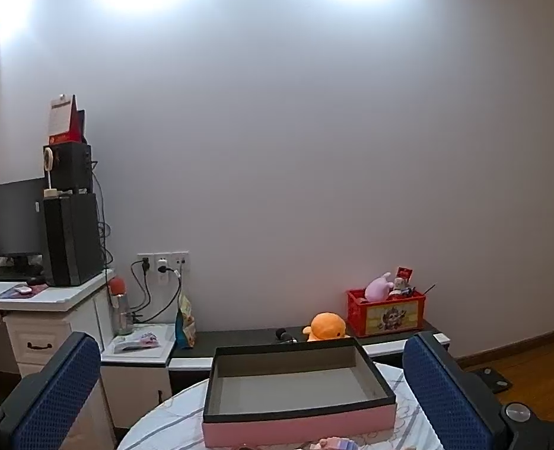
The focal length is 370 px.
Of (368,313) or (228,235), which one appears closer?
(368,313)

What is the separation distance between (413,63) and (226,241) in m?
1.30

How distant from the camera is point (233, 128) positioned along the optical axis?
1.61 meters

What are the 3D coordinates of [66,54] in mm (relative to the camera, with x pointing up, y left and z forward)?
(895, 1073, 1513)

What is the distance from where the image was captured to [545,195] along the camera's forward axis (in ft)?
5.84

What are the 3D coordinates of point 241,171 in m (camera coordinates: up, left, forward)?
(0.241, 0.161, 1.635)

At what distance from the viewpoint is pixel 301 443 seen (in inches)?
18.15

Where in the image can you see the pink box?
(298, 423)

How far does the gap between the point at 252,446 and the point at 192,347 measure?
1118mm

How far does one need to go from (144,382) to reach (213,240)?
703mm

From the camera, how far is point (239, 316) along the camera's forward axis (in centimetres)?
169.1

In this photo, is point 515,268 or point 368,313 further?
point 515,268

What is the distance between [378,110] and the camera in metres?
1.66

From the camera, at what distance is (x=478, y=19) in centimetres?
165.3

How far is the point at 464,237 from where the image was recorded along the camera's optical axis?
1.75 m

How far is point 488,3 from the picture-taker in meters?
1.65

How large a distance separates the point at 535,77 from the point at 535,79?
12mm

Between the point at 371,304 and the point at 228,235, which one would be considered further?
the point at 228,235
